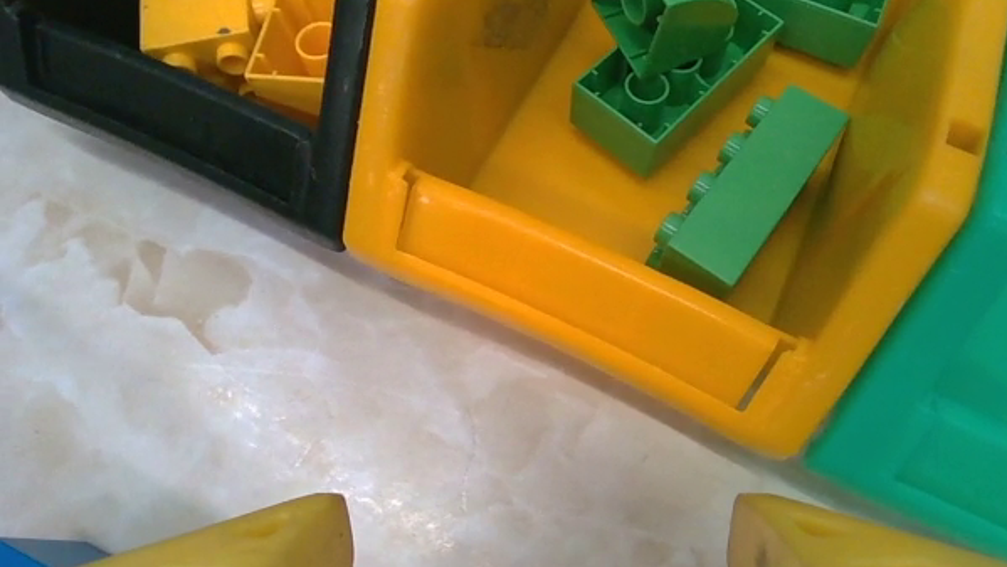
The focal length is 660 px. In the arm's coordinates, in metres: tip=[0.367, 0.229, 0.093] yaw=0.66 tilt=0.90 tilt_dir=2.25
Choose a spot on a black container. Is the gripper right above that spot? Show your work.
Black container: pixel (167, 86)
Where the gripper would land: (547, 559)
Offset right in the image ~ -0.098 m
Offset up in the image ~ 0.113 m
Image right, in the arm's axes = (cos(yaw), sin(yaw)) = (cos(0.66), sin(0.66)) = (0.790, 0.613)
Image up, in the arm's axes = (-sin(yaw), cos(yaw)) = (-0.613, 0.790)
Move = offset right * image right + offset up * image up = -0.098 * (0.790, 0.613) + 0.113 * (-0.613, 0.790) = (-0.147, 0.029) m
New position = tip + move = (0.367, 0.229) + (-0.147, 0.029) = (0.220, 0.258) m
Length of the move = sqrt((-0.147)**2 + 0.029**2) = 0.150 m
Lined up (within 0.02 m)? 0.150 >= 0.02, so no
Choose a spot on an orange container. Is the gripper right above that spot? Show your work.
Orange container: pixel (590, 271)
Where the gripper would land: (547, 559)
Offset right in the image ~ 0.011 m
Offset up in the image ~ 0.058 m
Image right, in the arm's axes = (cos(yaw), sin(yaw)) = (cos(0.66), sin(0.66)) = (0.790, 0.613)
Image up, in the arm's axes = (-sin(yaw), cos(yaw)) = (-0.613, 0.790)
Move = offset right * image right + offset up * image up = 0.011 * (0.790, 0.613) + 0.058 * (-0.613, 0.790) = (-0.027, 0.053) m
New position = tip + move = (0.367, 0.229) + (-0.027, 0.053) = (0.340, 0.282) m
Length of the move = sqrt((-0.027)**2 + 0.053**2) = 0.059 m
Lined up (within 0.02 m)? 0.059 >= 0.02, so no
